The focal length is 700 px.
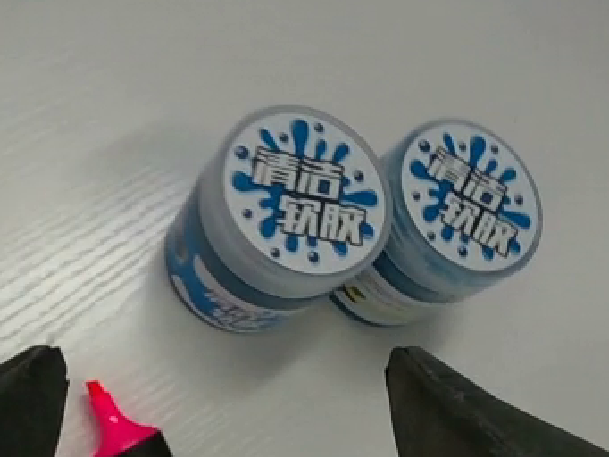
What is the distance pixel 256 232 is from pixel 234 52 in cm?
13.9

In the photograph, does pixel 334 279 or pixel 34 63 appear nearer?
pixel 334 279

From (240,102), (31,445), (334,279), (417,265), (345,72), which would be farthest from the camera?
(345,72)

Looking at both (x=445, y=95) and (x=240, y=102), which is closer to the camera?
(x=240, y=102)

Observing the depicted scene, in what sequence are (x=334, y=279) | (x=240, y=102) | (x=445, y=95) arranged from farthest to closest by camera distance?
(x=445, y=95) > (x=240, y=102) > (x=334, y=279)

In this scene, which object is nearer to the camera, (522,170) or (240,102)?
(522,170)

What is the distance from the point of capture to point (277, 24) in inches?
13.63

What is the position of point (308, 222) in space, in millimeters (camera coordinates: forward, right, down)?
(229, 1, -2)

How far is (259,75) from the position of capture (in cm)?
33.0

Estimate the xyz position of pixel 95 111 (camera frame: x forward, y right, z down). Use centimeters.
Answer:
(28.8, -8.7, -4.8)

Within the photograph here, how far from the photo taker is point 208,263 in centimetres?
23.9

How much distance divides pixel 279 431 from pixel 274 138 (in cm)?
11.5

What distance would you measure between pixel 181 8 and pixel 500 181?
6.47 inches

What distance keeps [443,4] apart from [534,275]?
0.519 feet

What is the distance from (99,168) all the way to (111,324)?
0.212 ft

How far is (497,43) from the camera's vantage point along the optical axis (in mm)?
407

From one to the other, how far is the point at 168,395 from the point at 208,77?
0.473ft

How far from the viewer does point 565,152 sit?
398mm

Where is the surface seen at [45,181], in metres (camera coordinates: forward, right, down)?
(0.268, -0.101, -0.019)

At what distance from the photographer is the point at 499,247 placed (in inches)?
10.24

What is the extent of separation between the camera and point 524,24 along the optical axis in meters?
0.42

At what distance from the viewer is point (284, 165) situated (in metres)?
0.23

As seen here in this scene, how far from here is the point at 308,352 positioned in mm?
288
